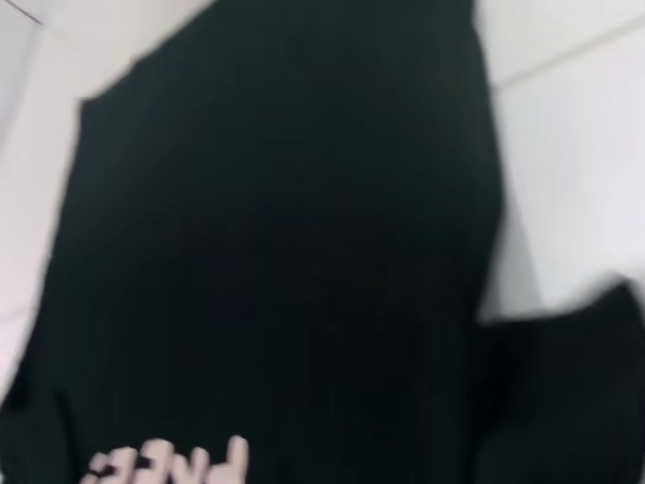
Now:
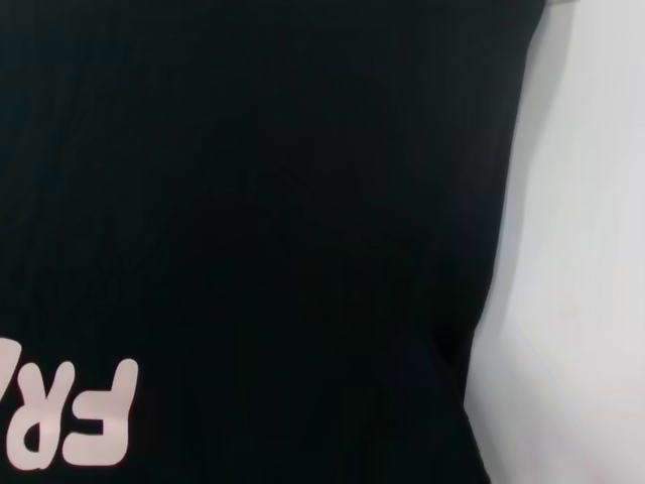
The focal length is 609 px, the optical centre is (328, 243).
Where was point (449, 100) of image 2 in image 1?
[425, 186]
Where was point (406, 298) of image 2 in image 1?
[413, 345]
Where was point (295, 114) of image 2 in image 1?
[324, 225]
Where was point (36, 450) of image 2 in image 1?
out of view
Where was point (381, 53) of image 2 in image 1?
[375, 165]
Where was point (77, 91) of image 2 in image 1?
[184, 246]
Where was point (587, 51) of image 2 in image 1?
[516, 124]
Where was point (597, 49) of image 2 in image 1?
[523, 121]
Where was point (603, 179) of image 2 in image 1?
[539, 219]
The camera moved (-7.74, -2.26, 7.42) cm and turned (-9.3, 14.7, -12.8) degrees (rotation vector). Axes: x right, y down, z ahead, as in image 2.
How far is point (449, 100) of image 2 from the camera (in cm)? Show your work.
In image 1: (425, 186)
Lens distortion: small
With the camera's turn undone = (425, 186) rotated by (9.3, -14.7, 12.8) degrees = (291, 91)
Shift in x = 291 - 449 = -158 px
Pixels from centre = 291 - 328 = -37 px
Depth = (focal length · move right - pixels from centre · move ahead) / shift = (609 · (-7.74) - (-37) · 7.42) / (-158) = (-4713.66 - (-274.54)) / (-158) = -4439.12 / (-158) = 28.1 cm
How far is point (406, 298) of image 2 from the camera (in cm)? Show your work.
In image 1: (413, 345)
Lens distortion: small
With the camera's turn undone = (413, 345) rotated by (9.3, -14.7, 12.8) degrees = (243, 244)
Shift in x = 243 - 406 = -163 px
Pixels from centre = 243 - 328 = -85 px
Depth = (focal length · move right - pixels from centre · move ahead) / shift = (609 · (-7.74) - (-85) · 7.42) / (-163) = (-4713.66 - (-630.7)) / (-163) = -4082.96 / (-163) = 25.0 cm
